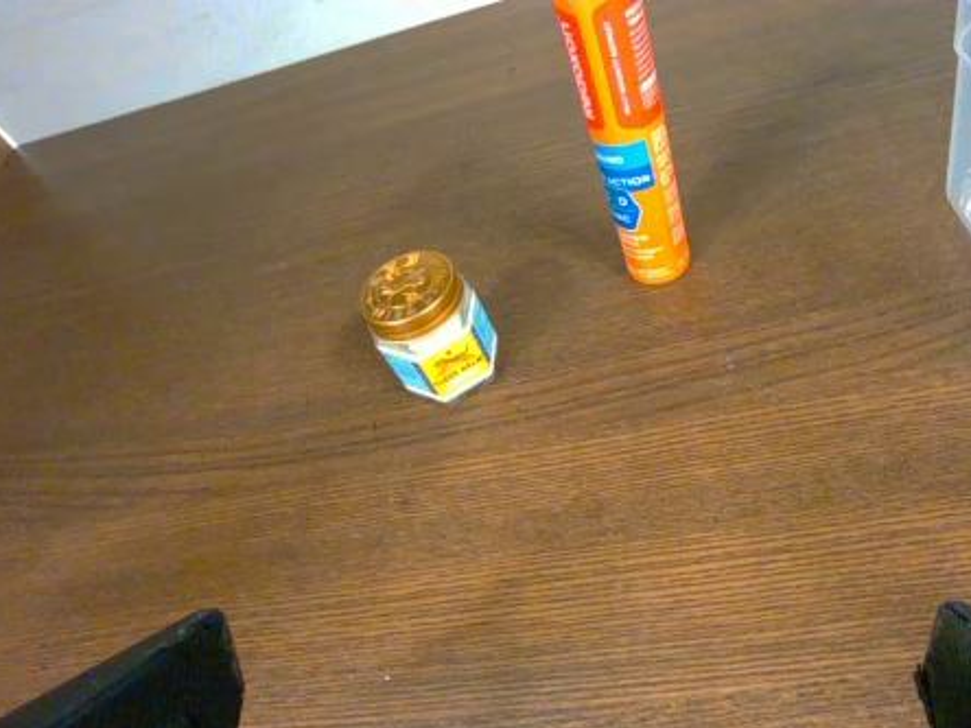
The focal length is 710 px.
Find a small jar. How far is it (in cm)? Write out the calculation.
Position in the image: (423, 309)
Edge pixels: (393, 261), (467, 393)
Size in pixels = √((467 - 393)² + (393 - 261)²) = 151 px
Real size ≈ 5.9 cm
Distance from the camera = focal length · real size / size in pixels = 710 · 5.9 / 151 = 27.7 cm
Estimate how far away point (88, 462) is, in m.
0.332
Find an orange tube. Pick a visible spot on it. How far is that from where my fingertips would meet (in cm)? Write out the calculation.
Where the fingertips would meet: at (582, 646), depth ≈ 9.5 cm
Orange tube: at (641, 175), depth ≈ 26.5 cm
Ahead = object depth - fingertip depth = 26.5 - 9.5 = 17.0 cm
Right of the fingertips ≈ 2.1 cm
Down from the fingertips ≈ -11.6 cm
Straight-line distance = √(ahead² + right² + down²) = √(17.0² + 2.1² + (-11.6)²) = 20.7 cm
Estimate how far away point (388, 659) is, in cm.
23.1
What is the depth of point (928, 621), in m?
0.196
